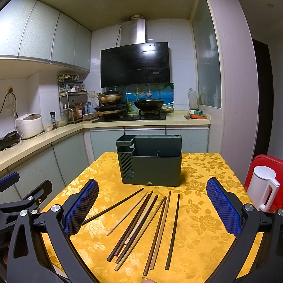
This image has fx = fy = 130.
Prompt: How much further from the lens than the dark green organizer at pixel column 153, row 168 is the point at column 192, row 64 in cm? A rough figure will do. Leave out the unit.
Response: 95

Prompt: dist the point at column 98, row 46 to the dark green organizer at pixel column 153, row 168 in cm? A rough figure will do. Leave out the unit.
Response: 189

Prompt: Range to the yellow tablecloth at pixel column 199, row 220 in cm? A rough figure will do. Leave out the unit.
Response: 28

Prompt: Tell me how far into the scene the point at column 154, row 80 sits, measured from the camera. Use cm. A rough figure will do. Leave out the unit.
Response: 141

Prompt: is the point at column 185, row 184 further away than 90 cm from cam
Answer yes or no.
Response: no

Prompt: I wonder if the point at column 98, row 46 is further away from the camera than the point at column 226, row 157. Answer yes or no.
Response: yes

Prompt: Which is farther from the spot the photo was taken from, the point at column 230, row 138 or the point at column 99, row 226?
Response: point at column 230, row 138

